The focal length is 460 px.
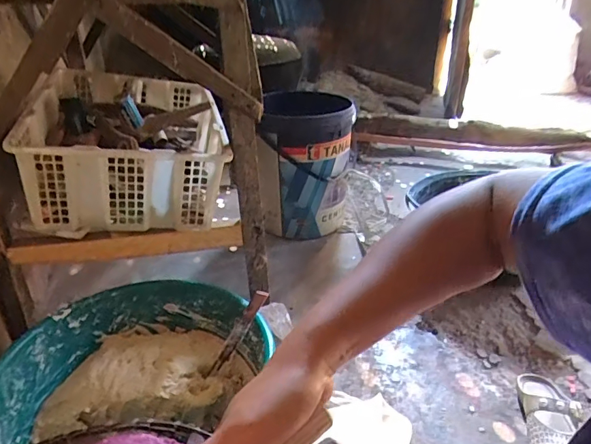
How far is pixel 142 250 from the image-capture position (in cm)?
92.9

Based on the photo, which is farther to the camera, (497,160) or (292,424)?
(497,160)

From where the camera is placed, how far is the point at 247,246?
965 mm

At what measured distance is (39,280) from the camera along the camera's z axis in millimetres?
1105

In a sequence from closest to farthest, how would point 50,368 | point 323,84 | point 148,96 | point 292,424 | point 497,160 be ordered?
point 292,424
point 50,368
point 148,96
point 497,160
point 323,84

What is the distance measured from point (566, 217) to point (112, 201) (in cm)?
73.3

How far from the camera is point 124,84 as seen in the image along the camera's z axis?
3.798 ft

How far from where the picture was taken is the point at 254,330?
827 millimetres

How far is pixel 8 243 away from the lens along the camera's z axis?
858 mm

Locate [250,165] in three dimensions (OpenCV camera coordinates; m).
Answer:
(-0.085, -0.108, 0.874)

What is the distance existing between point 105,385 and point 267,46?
1.826 meters

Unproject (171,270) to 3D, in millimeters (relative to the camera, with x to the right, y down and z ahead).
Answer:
(-355, 140, 1326)

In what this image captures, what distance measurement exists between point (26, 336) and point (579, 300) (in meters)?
0.838

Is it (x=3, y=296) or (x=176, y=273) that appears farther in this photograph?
(x=176, y=273)

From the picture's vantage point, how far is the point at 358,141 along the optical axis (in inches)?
79.32

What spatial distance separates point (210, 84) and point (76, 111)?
1.218 ft

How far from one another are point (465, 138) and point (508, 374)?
122.6cm

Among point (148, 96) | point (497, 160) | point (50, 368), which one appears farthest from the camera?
point (497, 160)

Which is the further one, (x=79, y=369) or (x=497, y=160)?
(x=497, y=160)

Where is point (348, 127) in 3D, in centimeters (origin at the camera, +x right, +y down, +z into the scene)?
(15.6, -27.6, 134.8)

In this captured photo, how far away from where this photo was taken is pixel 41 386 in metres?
0.819

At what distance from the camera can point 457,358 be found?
965mm

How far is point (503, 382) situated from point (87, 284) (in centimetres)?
108.2
